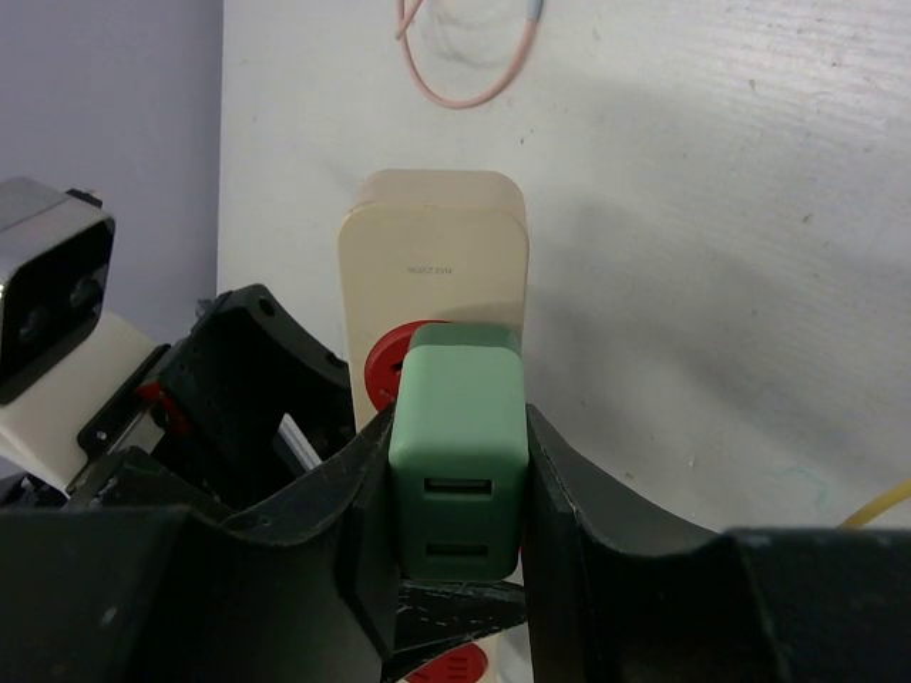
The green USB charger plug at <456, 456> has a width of 27 mm.
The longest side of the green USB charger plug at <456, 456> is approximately 58 mm.
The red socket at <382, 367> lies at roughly 145 mm from the camera.
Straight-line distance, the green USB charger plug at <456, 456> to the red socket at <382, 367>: 46 mm.
